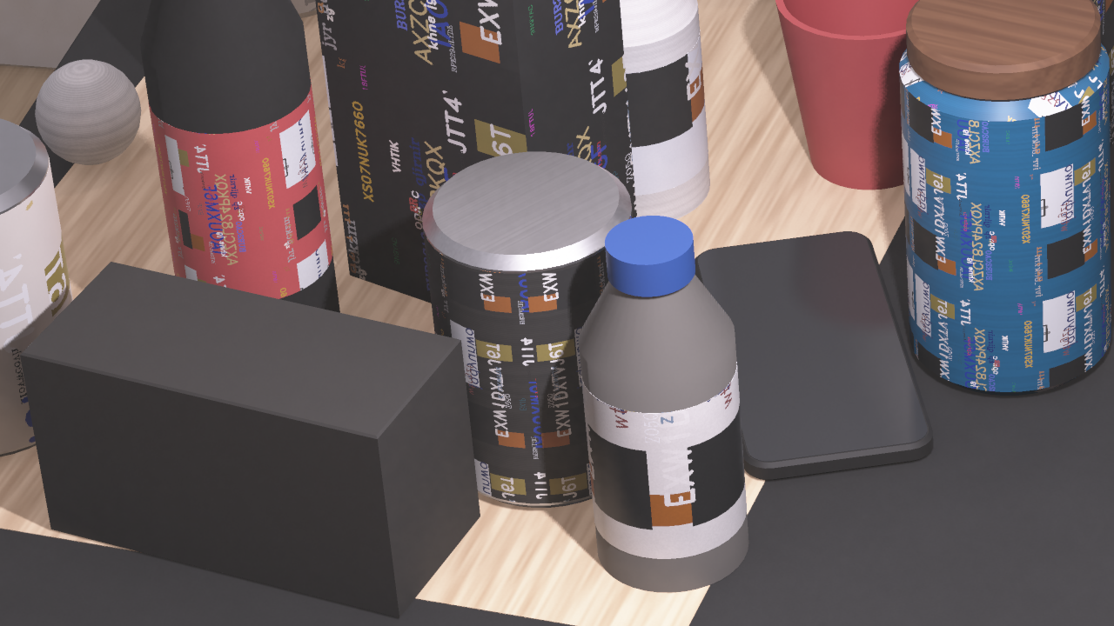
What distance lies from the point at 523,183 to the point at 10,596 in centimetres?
23.4

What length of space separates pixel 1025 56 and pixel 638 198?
0.751 ft

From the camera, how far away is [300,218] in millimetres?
1641

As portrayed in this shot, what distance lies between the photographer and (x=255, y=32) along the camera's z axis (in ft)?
5.232

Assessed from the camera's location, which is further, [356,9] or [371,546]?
[356,9]

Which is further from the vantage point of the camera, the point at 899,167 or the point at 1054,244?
the point at 899,167

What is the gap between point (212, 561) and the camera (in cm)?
158.1

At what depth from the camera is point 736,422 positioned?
5.034 feet

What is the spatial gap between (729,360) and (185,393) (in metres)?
0.189

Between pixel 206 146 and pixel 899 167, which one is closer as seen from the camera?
pixel 206 146

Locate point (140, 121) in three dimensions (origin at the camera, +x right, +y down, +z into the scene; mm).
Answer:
(-172, -79, 1839)

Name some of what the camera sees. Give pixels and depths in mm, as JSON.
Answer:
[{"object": "cup", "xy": [848, 85], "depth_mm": 1719}, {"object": "bottle", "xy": [662, 416], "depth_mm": 1510}]

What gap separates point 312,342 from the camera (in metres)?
1.558

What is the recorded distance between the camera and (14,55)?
3.115 meters

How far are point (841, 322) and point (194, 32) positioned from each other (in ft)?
0.881

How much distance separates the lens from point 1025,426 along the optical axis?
1618 mm

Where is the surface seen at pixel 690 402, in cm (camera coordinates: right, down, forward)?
(4.5, 3.0, 151.0)

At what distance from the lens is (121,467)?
1575mm
